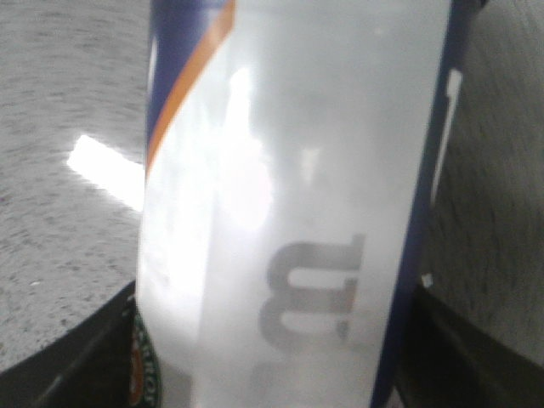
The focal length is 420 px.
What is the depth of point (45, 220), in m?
0.201
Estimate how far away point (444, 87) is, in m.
0.076
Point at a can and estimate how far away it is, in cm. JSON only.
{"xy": [299, 115], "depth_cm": 7.2}
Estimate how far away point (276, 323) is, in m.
0.079
